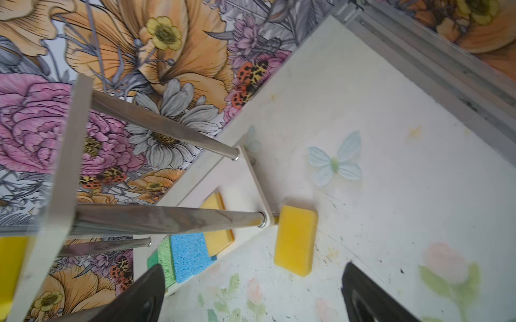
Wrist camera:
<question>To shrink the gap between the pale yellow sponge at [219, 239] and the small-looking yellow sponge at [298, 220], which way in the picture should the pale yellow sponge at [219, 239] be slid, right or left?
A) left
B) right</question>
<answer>B</answer>
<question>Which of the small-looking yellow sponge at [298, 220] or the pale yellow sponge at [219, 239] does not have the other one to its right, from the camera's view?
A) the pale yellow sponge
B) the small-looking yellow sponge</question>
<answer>B</answer>
